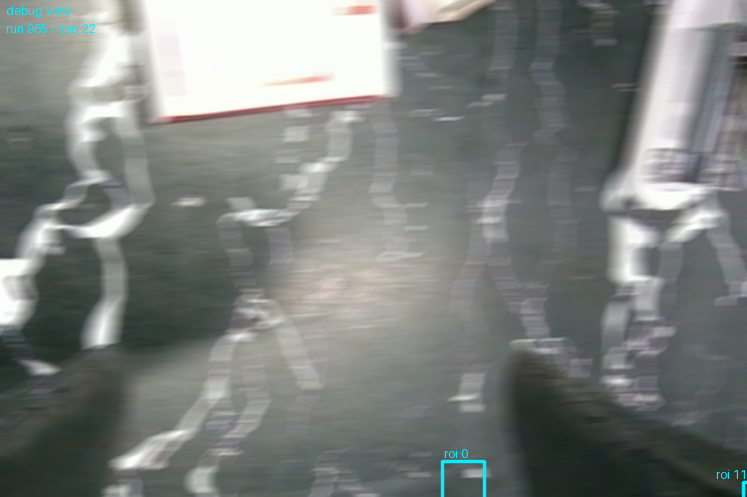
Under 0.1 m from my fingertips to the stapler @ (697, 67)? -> No.
